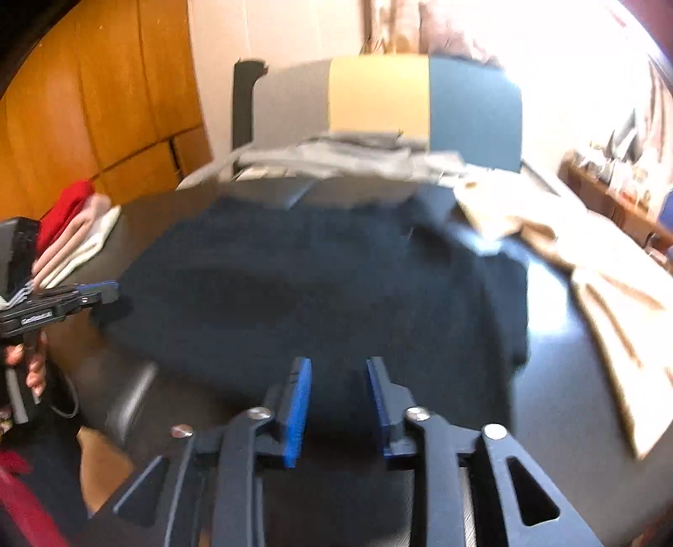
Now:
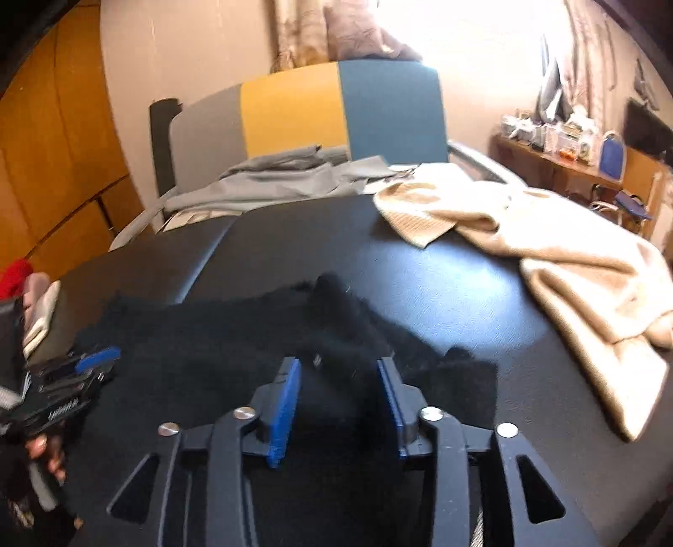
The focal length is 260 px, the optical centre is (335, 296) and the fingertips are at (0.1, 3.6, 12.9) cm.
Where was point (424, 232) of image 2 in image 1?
[494, 229]
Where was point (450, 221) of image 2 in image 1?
[517, 225]
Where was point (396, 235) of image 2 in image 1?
[468, 226]
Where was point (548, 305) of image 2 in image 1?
[588, 314]
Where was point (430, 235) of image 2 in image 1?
[499, 233]
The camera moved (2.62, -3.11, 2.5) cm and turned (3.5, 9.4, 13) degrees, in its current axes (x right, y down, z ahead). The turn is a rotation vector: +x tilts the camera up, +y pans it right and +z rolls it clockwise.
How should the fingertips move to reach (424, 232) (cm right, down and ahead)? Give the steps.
Match in image 1: (494, 229)
Lens distortion: too large to triangulate
Estimated depth ≈ 30.6 cm
Right of the camera ≈ 11.2 cm
Down from the camera ≈ -8.1 cm
From the fingertips = (right, down, depth) - fingertips = (11.2, -8.1, 30.6) - (0.1, 3.6, 12.9) = (11.1, -11.7, 17.7) cm
Would the fingertips close on that exact spot? no
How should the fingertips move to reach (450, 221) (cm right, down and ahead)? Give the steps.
Match in image 1: (517, 225)
Lens distortion: too large to triangulate
Estimated depth ≈ 30.7 cm
Right of the camera ≈ 15.1 cm
Down from the camera ≈ -9.9 cm
From the fingertips = (right, down, depth) - fingertips = (15.1, -9.9, 30.7) - (0.1, 3.6, 12.9) = (15.0, -13.5, 17.8) cm
Would the fingertips close on that exact spot? no
